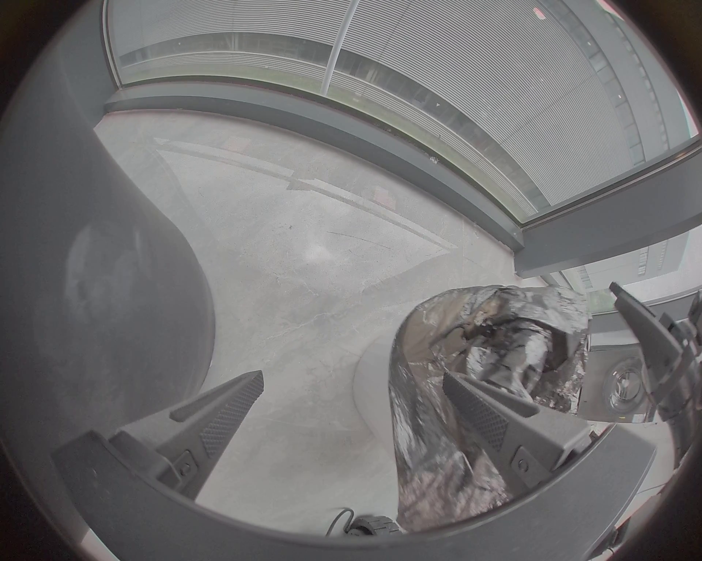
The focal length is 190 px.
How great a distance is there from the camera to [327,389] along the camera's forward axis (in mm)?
264

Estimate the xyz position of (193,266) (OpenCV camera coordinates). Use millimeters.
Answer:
(-181, -18, 179)

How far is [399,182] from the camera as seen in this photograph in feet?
1.26

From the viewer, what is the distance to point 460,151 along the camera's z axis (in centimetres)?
35.5

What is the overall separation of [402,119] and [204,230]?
440 mm

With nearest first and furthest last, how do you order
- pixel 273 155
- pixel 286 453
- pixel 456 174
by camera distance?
pixel 286 453
pixel 273 155
pixel 456 174

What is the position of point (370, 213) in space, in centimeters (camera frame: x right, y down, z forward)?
(3.7, -12.9, 34.5)

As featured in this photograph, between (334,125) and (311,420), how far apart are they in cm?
52.0

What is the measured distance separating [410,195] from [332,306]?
0.30 metres

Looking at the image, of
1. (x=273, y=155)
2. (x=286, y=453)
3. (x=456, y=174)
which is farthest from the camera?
(x=456, y=174)

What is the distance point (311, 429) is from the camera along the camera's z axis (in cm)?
24.4

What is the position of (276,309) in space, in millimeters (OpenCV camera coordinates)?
(-108, 39, 263)

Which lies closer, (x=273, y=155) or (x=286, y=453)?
(x=286, y=453)

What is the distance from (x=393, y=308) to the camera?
32.5 cm

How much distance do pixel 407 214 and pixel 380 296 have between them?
18.6 centimetres

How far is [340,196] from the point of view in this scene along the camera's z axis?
0.33m

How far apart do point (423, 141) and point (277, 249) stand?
0.40m

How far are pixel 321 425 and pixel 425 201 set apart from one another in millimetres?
483

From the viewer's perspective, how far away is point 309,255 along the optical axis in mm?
293

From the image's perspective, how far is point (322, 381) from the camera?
265mm

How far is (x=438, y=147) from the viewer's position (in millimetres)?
365

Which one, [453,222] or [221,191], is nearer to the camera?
[221,191]
